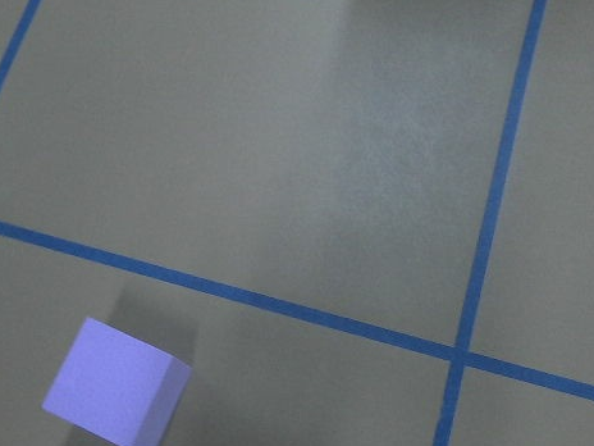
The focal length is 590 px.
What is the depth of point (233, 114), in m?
0.461
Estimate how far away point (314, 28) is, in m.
0.476
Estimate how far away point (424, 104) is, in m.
0.456
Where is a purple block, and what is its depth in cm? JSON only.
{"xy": [118, 386], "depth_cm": 35.4}
